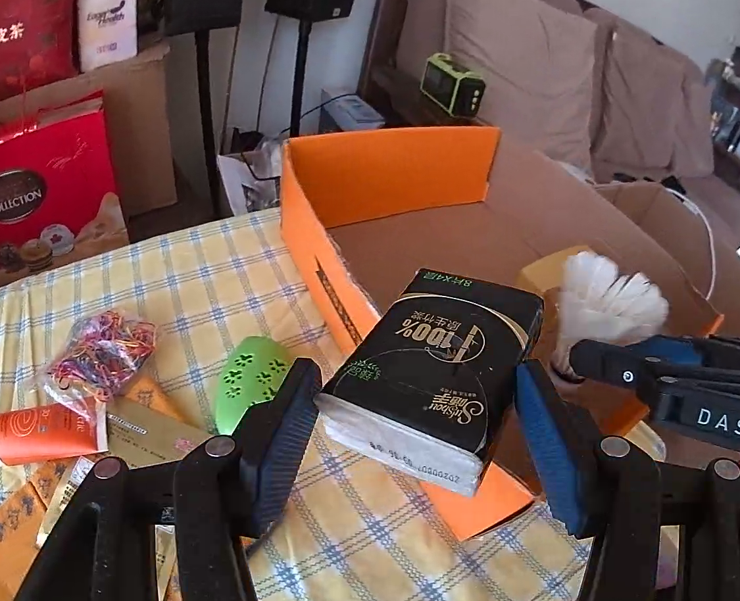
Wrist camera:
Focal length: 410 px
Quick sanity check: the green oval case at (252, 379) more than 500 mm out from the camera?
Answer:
No.
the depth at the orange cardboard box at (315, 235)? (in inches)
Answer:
9.7 in.
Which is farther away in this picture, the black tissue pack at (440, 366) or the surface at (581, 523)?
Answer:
The black tissue pack at (440, 366).
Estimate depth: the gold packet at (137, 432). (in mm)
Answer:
207 mm.
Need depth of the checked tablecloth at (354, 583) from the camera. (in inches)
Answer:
7.1 in.
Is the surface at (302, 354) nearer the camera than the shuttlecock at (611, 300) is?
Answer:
No.
